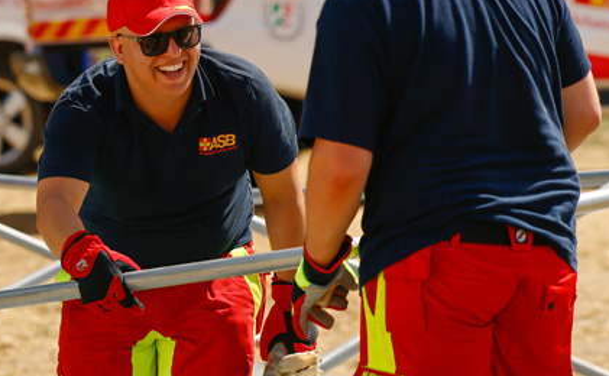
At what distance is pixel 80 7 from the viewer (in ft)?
60.2

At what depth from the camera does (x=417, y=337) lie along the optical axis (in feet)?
19.2

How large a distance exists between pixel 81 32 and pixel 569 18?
12248mm

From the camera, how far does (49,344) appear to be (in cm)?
1465

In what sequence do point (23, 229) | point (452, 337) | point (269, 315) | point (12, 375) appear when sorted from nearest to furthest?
1. point (452, 337)
2. point (269, 315)
3. point (12, 375)
4. point (23, 229)

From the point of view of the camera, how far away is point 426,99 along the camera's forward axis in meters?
5.80

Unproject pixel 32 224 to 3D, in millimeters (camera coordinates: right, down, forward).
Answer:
(-1640, 223, 19710)

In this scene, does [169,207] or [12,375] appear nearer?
[169,207]

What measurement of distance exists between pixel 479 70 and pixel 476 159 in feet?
0.54

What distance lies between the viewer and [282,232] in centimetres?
771

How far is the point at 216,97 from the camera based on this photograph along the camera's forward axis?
757 centimetres

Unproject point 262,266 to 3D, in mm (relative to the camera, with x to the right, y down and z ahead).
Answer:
(-87, 163, 6751)

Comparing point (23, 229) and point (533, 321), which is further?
point (23, 229)

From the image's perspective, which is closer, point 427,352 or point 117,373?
point 427,352

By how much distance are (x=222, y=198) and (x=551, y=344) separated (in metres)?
1.85

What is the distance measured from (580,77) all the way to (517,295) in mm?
580

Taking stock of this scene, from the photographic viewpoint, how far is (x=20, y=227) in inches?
776

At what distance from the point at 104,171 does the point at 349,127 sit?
1914 millimetres

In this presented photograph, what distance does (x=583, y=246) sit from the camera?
1812 cm

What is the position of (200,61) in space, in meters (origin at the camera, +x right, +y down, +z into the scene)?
(-0.24, -0.30, 7.67)

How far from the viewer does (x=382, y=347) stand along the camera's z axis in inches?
235

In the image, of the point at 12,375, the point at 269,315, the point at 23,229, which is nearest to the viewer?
the point at 269,315

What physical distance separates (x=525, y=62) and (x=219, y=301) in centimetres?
170
